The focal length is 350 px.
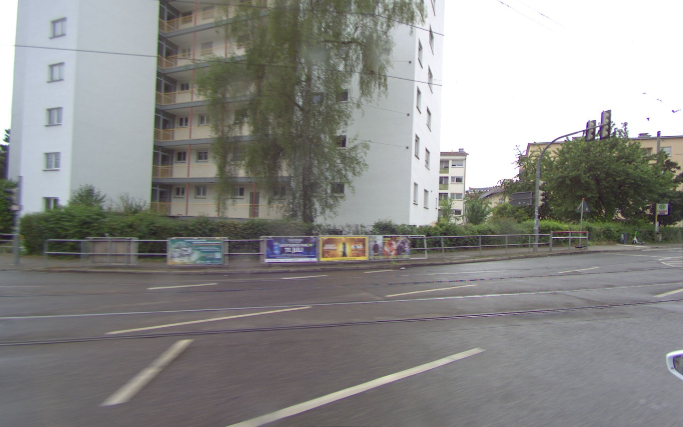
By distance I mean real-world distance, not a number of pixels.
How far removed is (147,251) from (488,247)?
15748 mm

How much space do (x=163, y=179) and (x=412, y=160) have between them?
1993 centimetres

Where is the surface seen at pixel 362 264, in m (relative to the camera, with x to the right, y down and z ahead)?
(0.67, 1.71, 12.74)

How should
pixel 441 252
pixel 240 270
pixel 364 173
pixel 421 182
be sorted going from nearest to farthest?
pixel 240 270 < pixel 441 252 < pixel 364 173 < pixel 421 182

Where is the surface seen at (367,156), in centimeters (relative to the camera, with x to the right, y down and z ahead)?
(139, -338, 2074)

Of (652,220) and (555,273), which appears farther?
(652,220)

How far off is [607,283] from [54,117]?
29.6 meters

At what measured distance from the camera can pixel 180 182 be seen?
28428 millimetres

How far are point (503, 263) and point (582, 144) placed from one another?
2674cm

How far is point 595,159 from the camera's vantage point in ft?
99.9

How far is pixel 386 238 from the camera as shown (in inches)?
536

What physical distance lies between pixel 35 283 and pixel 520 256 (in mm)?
16524

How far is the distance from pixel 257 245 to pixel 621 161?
3345cm

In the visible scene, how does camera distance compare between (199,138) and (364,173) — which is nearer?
(364,173)

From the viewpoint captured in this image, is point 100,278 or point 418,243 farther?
point 418,243

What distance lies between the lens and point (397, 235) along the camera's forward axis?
13836mm

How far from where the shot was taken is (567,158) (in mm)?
30596

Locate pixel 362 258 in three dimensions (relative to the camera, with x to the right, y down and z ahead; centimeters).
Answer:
(70, 154, 1327)

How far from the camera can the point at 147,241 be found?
1416cm

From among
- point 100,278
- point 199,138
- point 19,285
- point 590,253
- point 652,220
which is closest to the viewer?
point 19,285

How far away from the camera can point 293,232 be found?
12.5m

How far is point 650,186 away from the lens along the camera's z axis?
31.6m

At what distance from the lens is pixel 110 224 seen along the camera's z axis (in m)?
14.7
